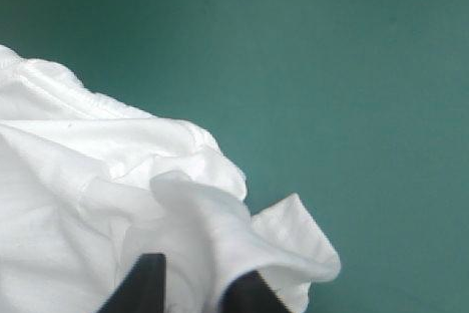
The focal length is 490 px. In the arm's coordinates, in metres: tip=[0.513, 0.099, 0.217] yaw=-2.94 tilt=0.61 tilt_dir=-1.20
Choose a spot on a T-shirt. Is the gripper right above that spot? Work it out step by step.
T-shirt: pixel (19, 203)
Spot straight below the gripper: (218, 283)
Gap right in the picture ≈ -0.090 m
Gap up in the picture ≈ 0.035 m
Picture right, in the arm's axes = (cos(yaw), sin(yaw)) = (cos(-2.94), sin(-2.94)) = (-0.980, -0.200)
Picture up, in the arm's axes = (-sin(yaw), cos(yaw)) = (0.200, -0.980)
Move = gap right × picture right + gap up × picture up = -0.090 × (-0.980, -0.200) + 0.035 × (0.200, -0.980) = (0.095, -0.016) m
New position = tip + move = (0.513, 0.099) + (0.095, -0.016) = (0.608, 0.083) m
Length of the move = √(0.095² + (-0.016)²) = 0.096 m
Lined up (within 0.02 m)? 0.096 ≥ 0.02, so no
